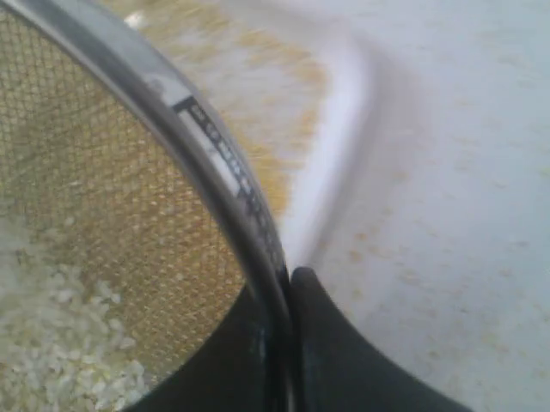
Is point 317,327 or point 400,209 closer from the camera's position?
point 317,327

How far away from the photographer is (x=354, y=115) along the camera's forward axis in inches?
6.89

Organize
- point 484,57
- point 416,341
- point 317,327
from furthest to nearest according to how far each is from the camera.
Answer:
point 416,341 → point 484,57 → point 317,327

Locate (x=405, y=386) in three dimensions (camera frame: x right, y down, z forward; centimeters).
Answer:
(1.9, 2.9, 6.2)

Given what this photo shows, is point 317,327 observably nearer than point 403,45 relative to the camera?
Yes

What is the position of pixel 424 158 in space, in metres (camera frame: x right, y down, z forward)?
(0.063, -0.013, 0.178)

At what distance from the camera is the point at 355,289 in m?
0.191

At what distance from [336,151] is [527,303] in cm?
10.4

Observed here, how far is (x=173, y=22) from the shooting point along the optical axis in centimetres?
17.4

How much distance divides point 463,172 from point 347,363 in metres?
0.131

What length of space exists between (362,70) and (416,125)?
0.106ft

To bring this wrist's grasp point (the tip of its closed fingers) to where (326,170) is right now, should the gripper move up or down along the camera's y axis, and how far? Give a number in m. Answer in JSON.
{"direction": "up", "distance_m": 0.042}

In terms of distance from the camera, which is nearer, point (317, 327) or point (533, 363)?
point (317, 327)

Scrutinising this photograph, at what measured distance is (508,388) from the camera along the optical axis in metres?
0.189

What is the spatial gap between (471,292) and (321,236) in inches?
2.69

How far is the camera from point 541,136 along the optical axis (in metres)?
0.171

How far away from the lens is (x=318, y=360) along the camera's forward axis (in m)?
0.072

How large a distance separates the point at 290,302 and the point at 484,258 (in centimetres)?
12.4

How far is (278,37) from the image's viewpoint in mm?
170

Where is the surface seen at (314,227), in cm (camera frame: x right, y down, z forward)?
(1.8, 1.7, 18.5)

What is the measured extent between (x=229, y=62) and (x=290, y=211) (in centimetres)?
6.7

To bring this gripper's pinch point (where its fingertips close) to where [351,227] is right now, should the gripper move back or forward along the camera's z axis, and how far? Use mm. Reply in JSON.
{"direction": "forward", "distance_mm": 67}

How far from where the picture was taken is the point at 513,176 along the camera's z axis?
17.5cm

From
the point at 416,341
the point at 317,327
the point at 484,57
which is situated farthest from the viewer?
the point at 416,341

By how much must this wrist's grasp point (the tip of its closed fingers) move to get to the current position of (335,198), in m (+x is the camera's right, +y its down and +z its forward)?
(0.025, -0.029, 0.064)

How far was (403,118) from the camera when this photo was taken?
0.177 meters

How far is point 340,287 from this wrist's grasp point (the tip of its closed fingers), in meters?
0.078
